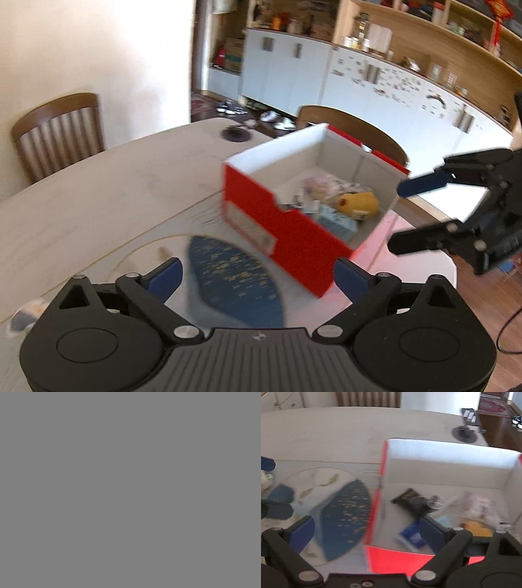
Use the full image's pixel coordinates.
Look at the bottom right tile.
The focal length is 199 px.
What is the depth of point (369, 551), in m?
0.226
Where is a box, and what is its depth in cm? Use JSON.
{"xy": [447, 464], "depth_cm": 36.9}
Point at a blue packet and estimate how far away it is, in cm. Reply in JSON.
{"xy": [412, 535], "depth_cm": 31.7}
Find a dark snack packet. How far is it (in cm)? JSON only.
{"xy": [409, 497], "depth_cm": 35.8}
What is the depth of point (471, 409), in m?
0.498
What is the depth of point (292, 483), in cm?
45.0
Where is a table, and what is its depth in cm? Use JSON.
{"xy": [350, 433], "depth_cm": 57.8}
